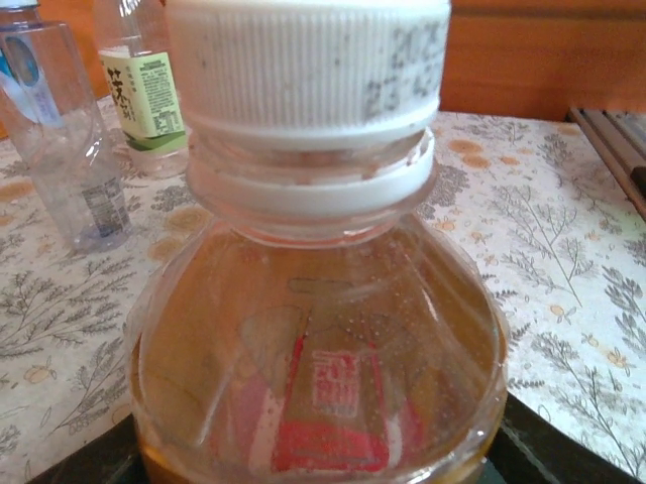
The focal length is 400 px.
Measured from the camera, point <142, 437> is 61 mm away.
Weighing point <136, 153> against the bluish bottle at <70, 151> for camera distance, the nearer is the bluish bottle at <70, 151>.
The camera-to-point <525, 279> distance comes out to 280 mm.
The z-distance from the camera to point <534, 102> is 580 mm.
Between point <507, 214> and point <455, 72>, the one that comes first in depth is point <507, 214>.
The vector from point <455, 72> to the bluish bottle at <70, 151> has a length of 520 mm.
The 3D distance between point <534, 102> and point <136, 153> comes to 547 mm.
